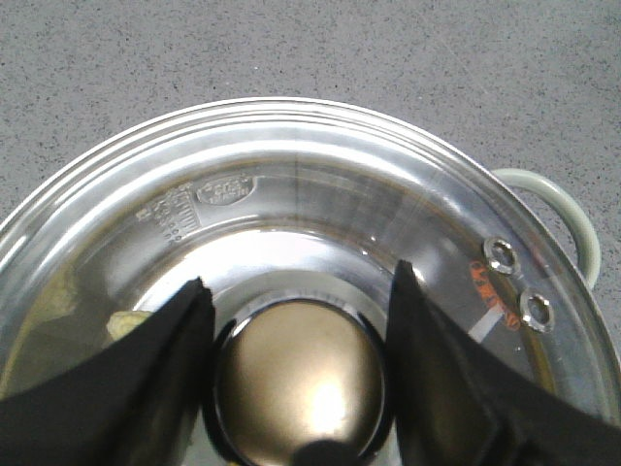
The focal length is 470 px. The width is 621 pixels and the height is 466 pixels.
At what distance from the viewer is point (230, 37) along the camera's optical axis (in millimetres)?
404

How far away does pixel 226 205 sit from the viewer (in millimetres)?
214

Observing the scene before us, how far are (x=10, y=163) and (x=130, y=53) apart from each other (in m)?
0.125

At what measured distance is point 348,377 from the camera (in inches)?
4.04

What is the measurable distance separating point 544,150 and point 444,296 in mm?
232

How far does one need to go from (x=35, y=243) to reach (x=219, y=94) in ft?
0.758

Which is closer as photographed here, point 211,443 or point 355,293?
point 211,443

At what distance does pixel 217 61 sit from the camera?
1.286 ft

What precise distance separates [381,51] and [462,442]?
37.9cm

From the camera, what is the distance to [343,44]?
41.1cm

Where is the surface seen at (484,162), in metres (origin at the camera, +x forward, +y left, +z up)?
(0.373, -0.135, 0.038)

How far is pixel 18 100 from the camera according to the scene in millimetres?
361

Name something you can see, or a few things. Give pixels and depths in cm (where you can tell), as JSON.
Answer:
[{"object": "shiny round lid knob", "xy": [296, 379], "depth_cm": 10.0}, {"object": "glass lid", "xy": [310, 223]}]

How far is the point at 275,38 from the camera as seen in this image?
16.04 inches

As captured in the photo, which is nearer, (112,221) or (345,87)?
(112,221)

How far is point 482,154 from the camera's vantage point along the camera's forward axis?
14.80 inches

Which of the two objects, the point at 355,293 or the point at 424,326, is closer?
the point at 424,326

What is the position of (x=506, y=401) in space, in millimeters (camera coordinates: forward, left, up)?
(72, -29, -29)
